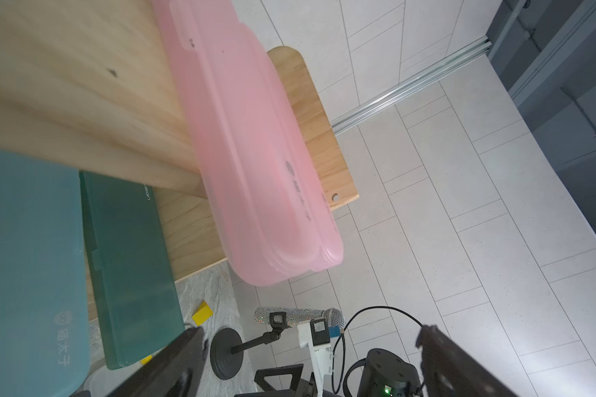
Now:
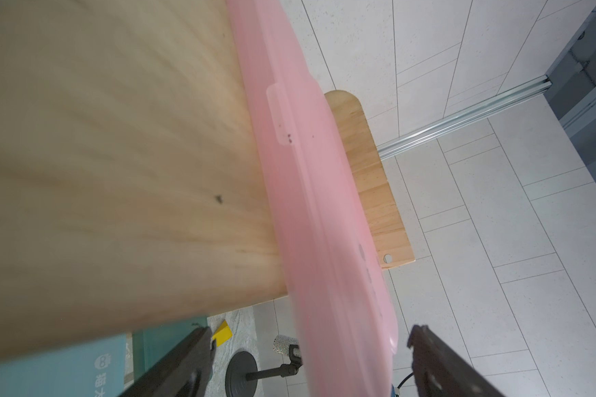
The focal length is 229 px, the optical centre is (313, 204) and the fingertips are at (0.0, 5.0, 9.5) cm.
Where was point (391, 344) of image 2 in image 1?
[328, 253]
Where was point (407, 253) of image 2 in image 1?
[351, 190]
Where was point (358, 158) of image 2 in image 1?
[304, 109]
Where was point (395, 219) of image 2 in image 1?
[339, 161]
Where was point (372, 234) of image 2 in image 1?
[318, 175]
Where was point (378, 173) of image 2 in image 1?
[322, 121]
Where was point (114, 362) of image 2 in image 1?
[75, 318]
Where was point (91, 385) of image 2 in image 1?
[54, 339]
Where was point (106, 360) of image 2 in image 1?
[67, 317]
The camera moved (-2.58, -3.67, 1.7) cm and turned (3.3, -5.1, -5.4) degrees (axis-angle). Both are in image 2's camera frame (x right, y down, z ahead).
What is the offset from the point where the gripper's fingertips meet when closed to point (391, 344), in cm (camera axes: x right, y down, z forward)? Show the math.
Match in image 1: (328, 253)
Lens distortion: small
Without the rotation = (328, 253) rotated by (-3.3, 5.1, 5.4) degrees = (344, 270)
Parallax in y = 270 − 344 = -74 px
Pixels from centre = 270 − 204 = 66 px
Depth = (focal length × move down − pixels from centre × move ahead) ÷ parallax = (229 × (-3.67) − 66 × 1.7) ÷ (-74) = (-840.43 − 112.2) ÷ (-74) = -952.63 ÷ (-74) = 12.9 cm
Right of the camera ≈ 4.4 cm
Down from the camera ≈ 7.3 cm
Offset = (right, down, depth) − fingertips = (4.4, 7.3, 12.9) − (0.0, 5.0, 9.5) = (4.4, 2.3, 3.4) cm
Would closing now pinch that exact spot? no
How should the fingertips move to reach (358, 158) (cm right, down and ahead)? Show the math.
Match in image 1: (304, 109)
Lens distortion: small, but non-square pixels can throw off triangulation
Depth ≈ 23.4 cm
Right of the camera ≈ 4.6 cm
Down from the camera ≈ -4.4 cm
Offset = (right, down, depth) − fingertips = (4.6, -4.4, 23.4) − (0.0, 5.0, 9.5) = (4.6, -9.4, 13.9) cm
Would closing now pinch that exact spot? no
